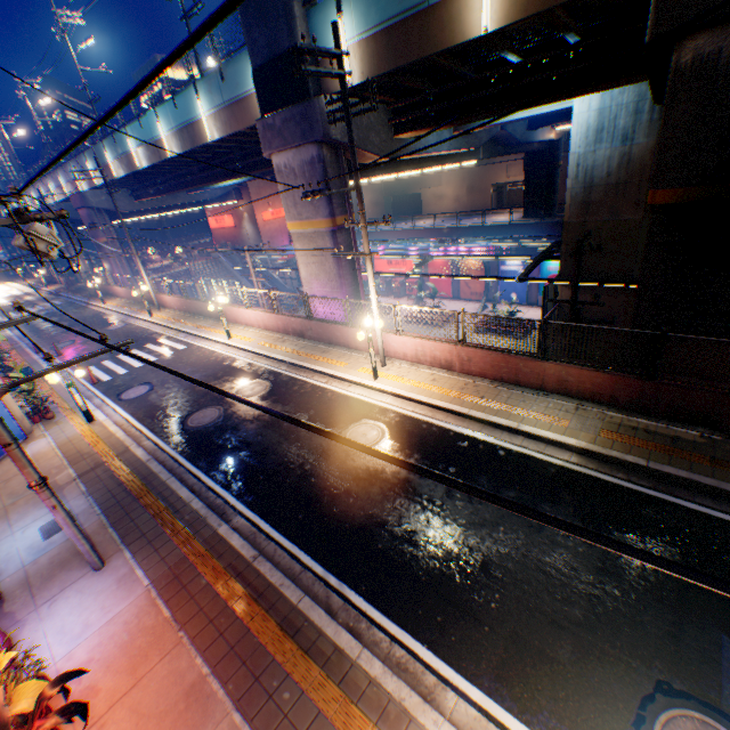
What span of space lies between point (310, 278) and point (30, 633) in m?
14.9

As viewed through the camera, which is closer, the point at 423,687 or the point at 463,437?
the point at 423,687

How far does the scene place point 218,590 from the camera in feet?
22.2

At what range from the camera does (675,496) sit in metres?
7.32

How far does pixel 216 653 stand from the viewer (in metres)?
5.83

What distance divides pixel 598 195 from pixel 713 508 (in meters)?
15.1

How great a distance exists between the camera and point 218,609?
21.2 ft

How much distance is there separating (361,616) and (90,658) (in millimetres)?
4513

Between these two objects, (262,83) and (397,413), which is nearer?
(397,413)

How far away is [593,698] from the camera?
4.84m

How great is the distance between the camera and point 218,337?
65.0 feet

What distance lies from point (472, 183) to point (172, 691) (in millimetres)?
58287

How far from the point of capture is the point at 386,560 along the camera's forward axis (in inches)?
277

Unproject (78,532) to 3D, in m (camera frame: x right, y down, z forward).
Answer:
(-5.60, 3.26, 7.12)

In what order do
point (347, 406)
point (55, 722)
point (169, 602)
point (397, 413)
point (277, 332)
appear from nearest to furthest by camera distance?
point (55, 722), point (169, 602), point (397, 413), point (347, 406), point (277, 332)

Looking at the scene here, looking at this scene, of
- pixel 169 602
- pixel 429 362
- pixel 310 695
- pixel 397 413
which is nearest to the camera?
pixel 310 695

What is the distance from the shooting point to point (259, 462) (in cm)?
1020

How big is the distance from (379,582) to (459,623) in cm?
150

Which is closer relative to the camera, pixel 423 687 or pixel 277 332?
pixel 423 687

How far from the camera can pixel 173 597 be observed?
6785 mm

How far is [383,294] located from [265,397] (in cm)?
3093

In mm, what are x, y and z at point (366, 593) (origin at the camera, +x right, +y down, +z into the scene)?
(31, 4087, 6523)

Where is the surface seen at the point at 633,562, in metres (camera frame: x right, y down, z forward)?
(4.64, 3.42, 6.31)
